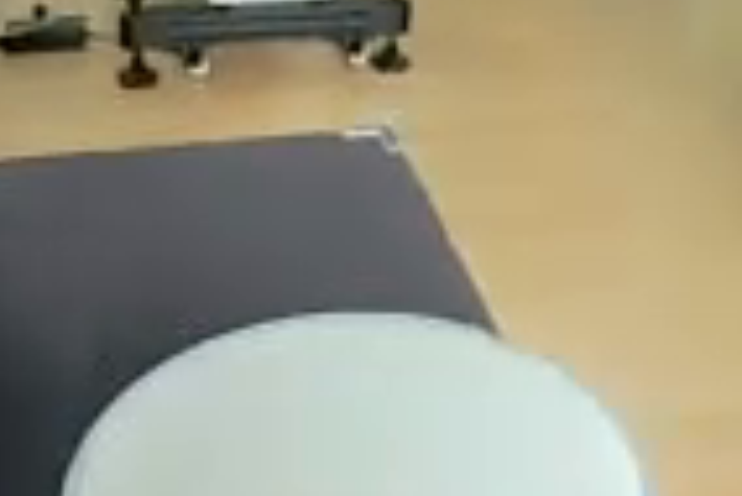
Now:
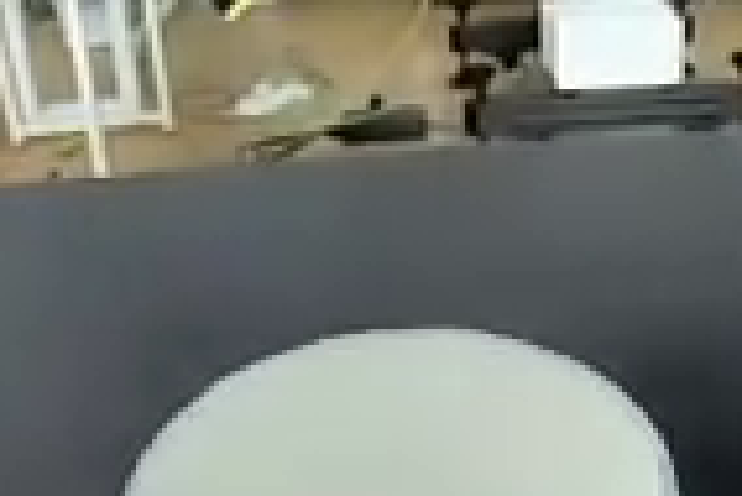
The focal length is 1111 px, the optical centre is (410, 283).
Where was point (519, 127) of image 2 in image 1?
[173, 42]
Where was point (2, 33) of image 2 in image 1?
out of view
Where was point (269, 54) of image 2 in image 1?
out of view
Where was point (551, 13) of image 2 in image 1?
out of view
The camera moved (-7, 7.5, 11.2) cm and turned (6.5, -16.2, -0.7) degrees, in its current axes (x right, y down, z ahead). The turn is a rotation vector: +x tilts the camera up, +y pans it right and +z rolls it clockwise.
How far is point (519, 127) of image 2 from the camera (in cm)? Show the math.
In image 1: (173, 42)
Lens distortion: too large to triangulate
Estimated depth ≈ 244.4 cm
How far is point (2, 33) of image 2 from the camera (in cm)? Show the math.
In image 1: out of view, so can't triangulate
Estimated depth ≈ 274.5 cm
